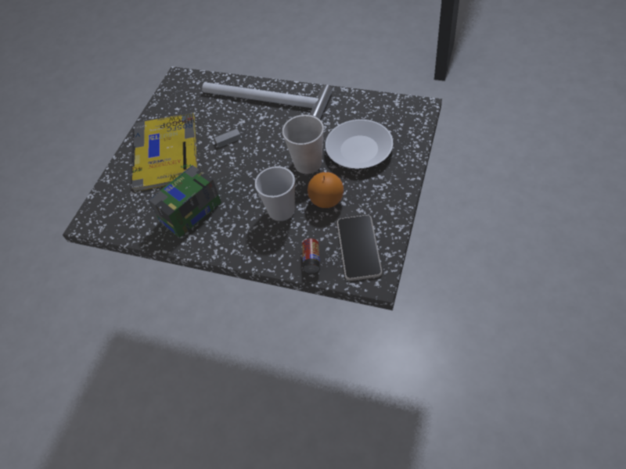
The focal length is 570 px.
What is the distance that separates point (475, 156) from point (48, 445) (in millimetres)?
1999

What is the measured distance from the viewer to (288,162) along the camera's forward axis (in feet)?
4.21

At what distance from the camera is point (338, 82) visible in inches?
112.41

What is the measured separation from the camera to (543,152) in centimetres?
246.4

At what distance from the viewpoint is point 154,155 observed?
4.332 ft

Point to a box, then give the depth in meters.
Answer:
[185,201], 1.145 meters

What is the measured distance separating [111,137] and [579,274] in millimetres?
2176

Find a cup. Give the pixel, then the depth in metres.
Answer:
[304,133], 1.248 metres

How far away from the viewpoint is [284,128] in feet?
3.94

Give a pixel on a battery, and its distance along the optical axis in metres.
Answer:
(311, 255), 1.093 metres

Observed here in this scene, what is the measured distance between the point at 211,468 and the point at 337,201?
112.3 cm

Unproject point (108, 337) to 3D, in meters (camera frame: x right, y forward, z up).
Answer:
(-0.771, 2.146, -0.388)

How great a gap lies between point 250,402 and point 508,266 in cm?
107.6

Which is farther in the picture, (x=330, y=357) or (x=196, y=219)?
(x=330, y=357)

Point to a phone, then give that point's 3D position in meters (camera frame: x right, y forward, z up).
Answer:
(358, 248), at (0.090, 1.123, -0.027)

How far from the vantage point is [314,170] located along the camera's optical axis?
1.26 meters

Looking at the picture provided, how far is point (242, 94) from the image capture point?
55.40 inches

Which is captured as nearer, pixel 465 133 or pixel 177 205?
pixel 177 205

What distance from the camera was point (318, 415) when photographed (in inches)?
74.75

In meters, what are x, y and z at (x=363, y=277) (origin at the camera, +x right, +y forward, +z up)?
(0.096, 1.085, -0.083)

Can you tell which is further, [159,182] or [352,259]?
[159,182]
